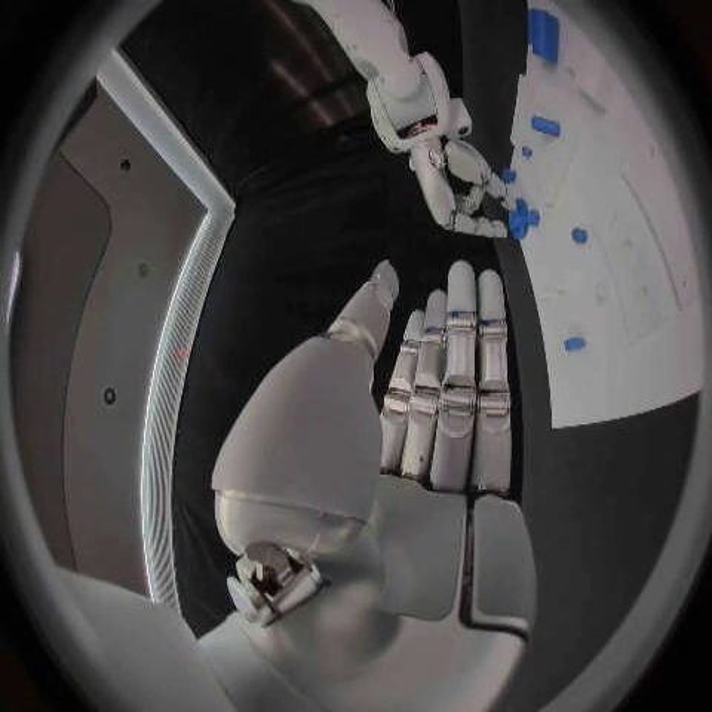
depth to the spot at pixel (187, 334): 1044 mm
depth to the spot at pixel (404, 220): 838 mm
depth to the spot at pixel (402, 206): 861 mm
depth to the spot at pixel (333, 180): 1072 mm
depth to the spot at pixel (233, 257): 1204 mm
